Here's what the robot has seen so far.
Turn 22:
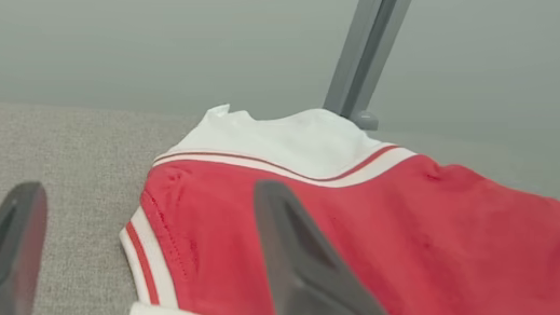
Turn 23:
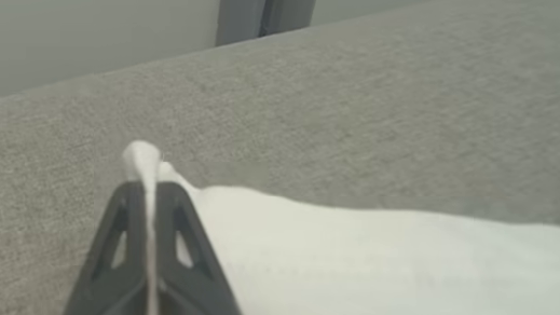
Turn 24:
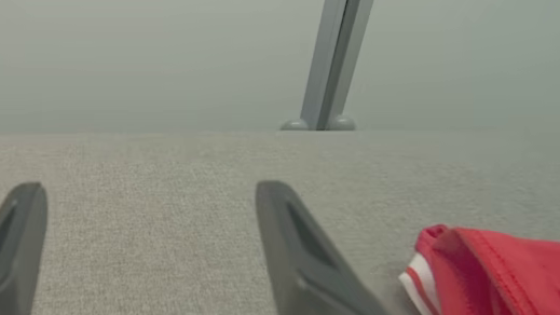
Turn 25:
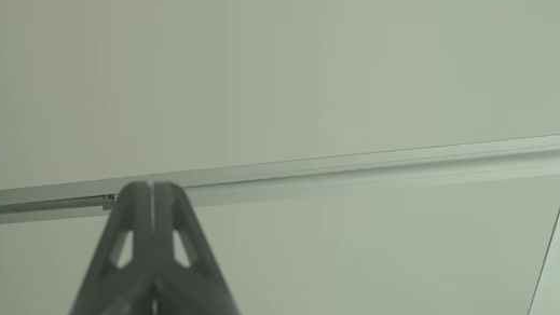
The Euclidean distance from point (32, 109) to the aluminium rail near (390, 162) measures 57.3cm.
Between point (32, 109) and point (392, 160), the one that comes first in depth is point (32, 109).
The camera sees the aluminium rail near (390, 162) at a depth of 91.7cm.
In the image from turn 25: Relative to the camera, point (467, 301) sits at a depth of 111.9cm.
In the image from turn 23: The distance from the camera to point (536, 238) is 15.1cm.
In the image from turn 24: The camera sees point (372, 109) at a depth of 80.9cm.
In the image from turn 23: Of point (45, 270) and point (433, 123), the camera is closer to point (45, 270).
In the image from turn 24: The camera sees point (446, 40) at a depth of 78.5cm.
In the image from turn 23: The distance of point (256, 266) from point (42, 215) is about 5.5cm.
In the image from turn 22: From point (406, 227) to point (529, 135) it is 63.9cm.
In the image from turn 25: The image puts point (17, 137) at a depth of 70.0cm.
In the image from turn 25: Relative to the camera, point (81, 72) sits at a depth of 69.3cm.
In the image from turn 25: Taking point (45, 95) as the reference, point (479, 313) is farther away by 45.6cm.
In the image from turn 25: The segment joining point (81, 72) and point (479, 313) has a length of 91.1cm.
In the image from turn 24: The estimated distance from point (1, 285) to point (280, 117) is 69.3cm.
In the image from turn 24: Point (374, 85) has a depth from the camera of 79.0cm.
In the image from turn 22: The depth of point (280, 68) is 68.8cm.
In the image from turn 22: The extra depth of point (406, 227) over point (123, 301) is 8.2cm.
